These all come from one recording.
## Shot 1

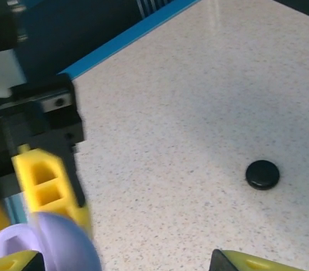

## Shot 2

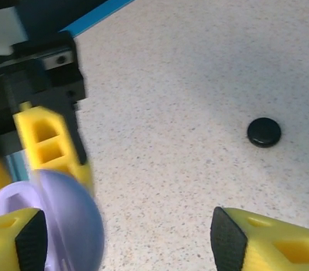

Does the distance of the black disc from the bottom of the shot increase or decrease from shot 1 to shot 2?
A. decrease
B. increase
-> B
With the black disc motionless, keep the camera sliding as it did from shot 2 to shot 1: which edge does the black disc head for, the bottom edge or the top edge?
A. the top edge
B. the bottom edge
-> B
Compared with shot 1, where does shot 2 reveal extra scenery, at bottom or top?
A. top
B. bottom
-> B
